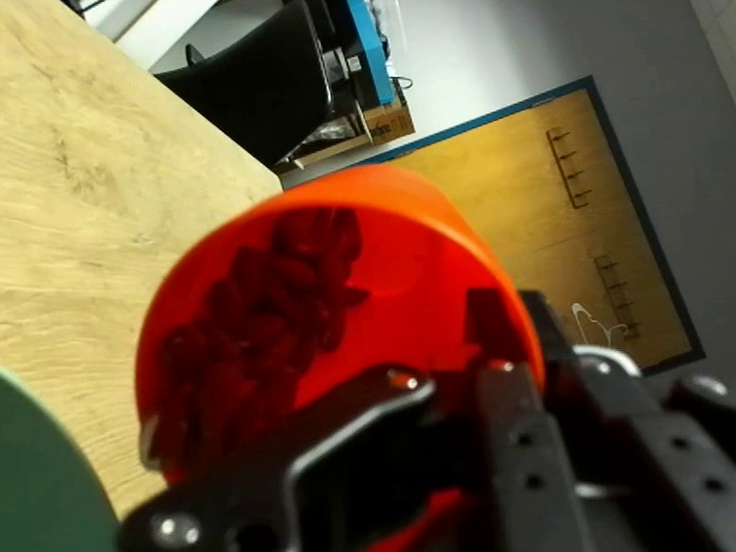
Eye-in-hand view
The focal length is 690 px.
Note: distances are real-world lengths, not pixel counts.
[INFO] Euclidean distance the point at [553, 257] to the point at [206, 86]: 2.51 m
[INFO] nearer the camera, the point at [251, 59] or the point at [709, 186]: the point at [251, 59]
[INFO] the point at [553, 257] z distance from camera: 3.75 m
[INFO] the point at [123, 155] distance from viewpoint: 0.47 m
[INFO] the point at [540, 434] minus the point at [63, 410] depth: -0.20 m
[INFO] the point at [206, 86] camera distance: 1.71 m
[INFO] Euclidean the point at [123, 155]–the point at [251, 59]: 1.34 m
